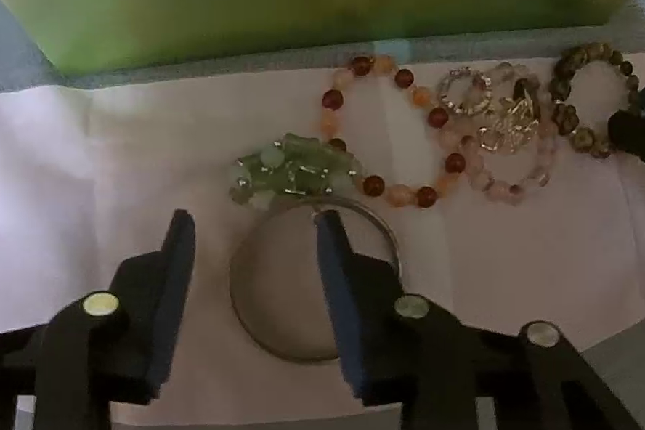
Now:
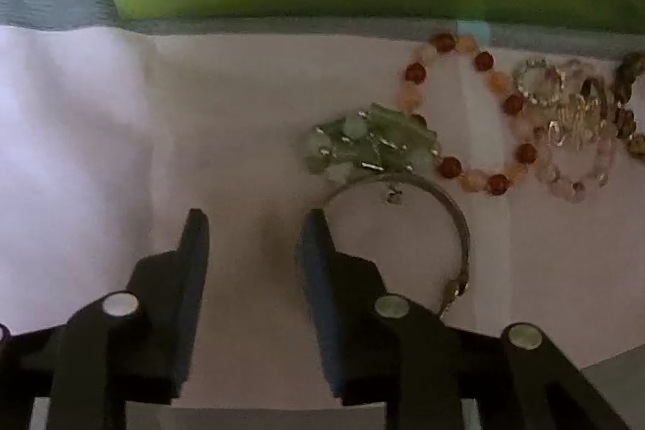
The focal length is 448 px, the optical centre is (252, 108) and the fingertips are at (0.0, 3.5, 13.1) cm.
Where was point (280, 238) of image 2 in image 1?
[213, 266]
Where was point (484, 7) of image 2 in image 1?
[403, 24]
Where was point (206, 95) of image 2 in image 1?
[137, 140]
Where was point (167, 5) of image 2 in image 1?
[98, 61]
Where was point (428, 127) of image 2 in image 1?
[347, 150]
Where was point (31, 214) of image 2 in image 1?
out of view
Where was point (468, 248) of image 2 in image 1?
[399, 261]
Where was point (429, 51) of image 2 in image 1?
[345, 76]
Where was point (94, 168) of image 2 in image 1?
[45, 213]
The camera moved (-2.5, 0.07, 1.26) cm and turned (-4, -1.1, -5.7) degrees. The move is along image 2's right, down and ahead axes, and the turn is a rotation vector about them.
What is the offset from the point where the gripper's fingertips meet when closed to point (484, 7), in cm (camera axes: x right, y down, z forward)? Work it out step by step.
Match in image 1: (403, 24)
Lens distortion: too large to triangulate
Estimated depth: about 15.6 cm
Right of the camera: about 9.1 cm
Down from the camera: about -4.0 cm
Offset = (right, down, depth) - fingertips = (9.1, -4.0, 15.6) - (0.0, 3.5, 13.1) = (9.1, -7.5, 2.5) cm
Would closing now pinch that exact spot? no
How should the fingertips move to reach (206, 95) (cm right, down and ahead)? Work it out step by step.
Match in image 1: (137, 140)
Lens distortion: small
Without the rotation = (137, 140) rotated by (4, 1.1, 5.7) degrees = (145, 98)
Parallax in x = 145 - 206 = -61 px
Pixels from centre = 145 - 252 = -107 px
Depth = (focal length * move right - pixels from centre * move ahead) / parallax = (448 * (-2.5) - (-107) * 1.26) / (-61) = (-1120 - (-134.82)) / (-61) = -985.18 / (-61) = 16.2 cm
Right of the camera = (x - centre x) * depth / focal length = (206 - 252) * 16.2 / 448 = -1.7 cm
Down from the camera = (y - centre y) * depth / focal length = (95 - 108) * 16.2 / 448 = -0.5 cm
Offset = (right, down, depth) - fingertips = (-1.7, -0.5, 16.2) - (0.0, 3.5, 13.1) = (-1.7, -4.0, 3.1) cm
Would closing now pinch that exact spot? no
